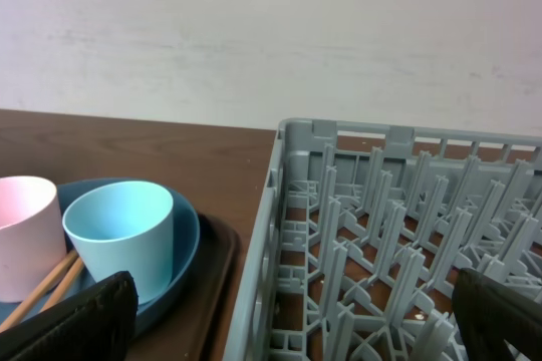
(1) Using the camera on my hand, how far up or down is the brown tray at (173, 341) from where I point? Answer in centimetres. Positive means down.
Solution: 14.3
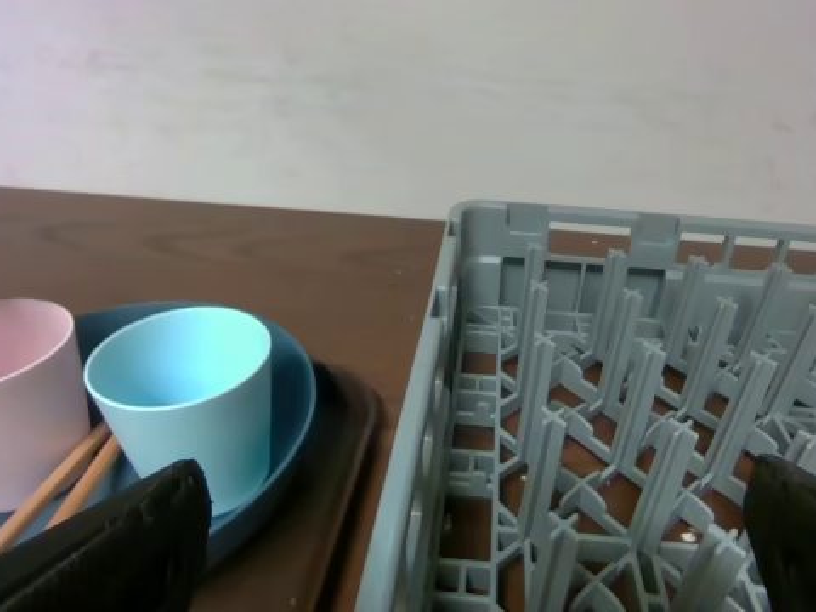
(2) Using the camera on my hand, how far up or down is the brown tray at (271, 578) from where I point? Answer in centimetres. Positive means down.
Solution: 14.3
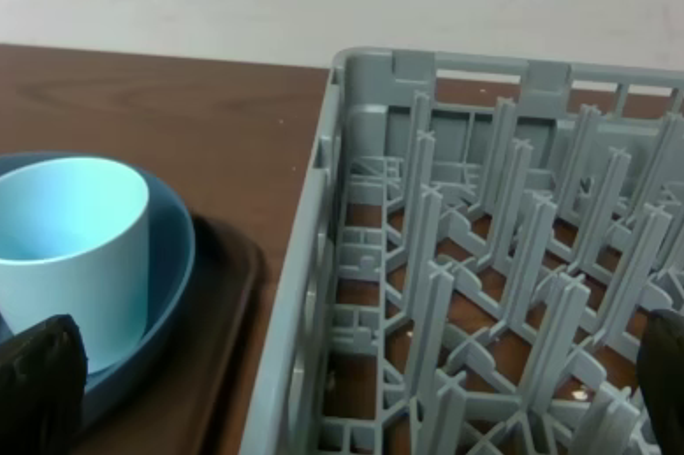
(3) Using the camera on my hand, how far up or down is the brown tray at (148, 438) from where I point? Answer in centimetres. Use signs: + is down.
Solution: 14.3
